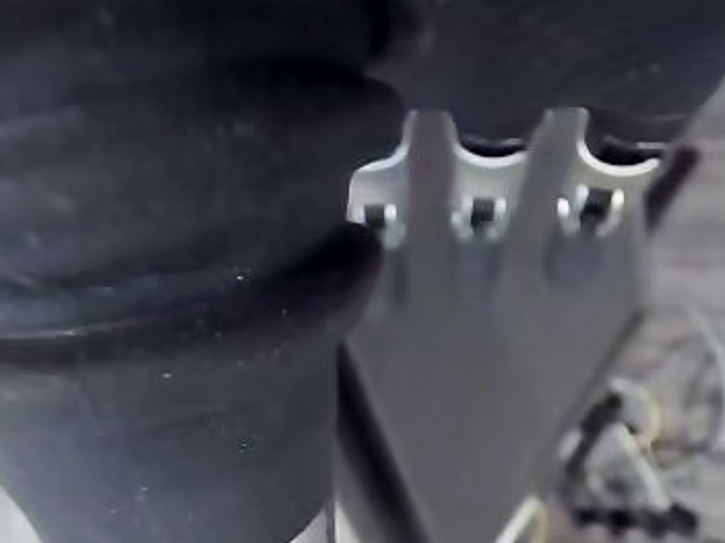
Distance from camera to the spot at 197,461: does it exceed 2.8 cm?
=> yes
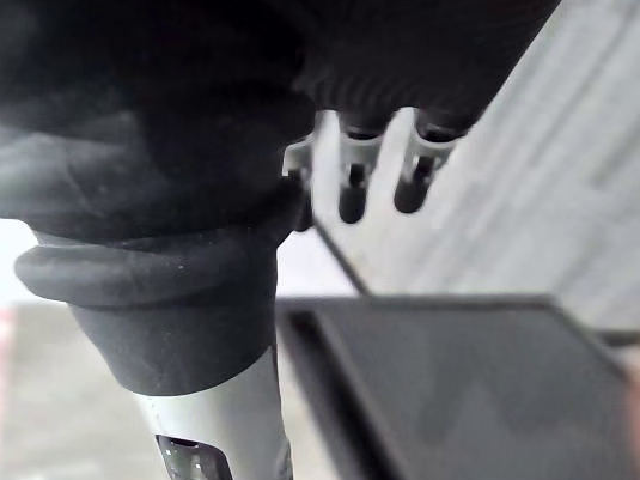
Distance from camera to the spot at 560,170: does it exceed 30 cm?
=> yes
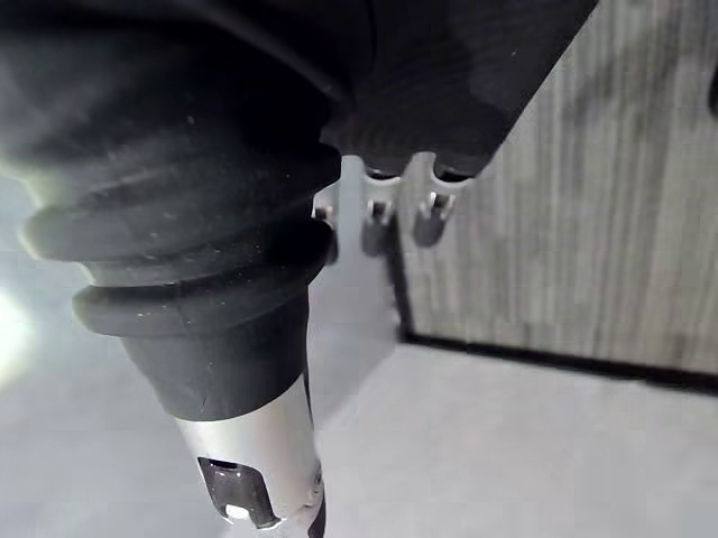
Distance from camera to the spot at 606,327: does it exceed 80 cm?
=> no
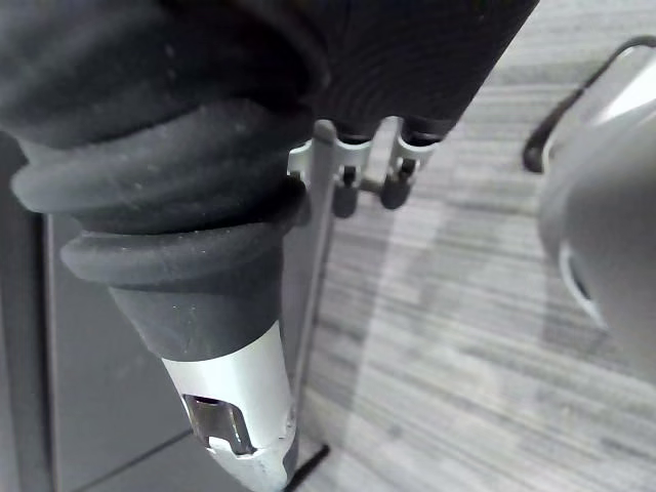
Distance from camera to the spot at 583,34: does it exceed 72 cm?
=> no
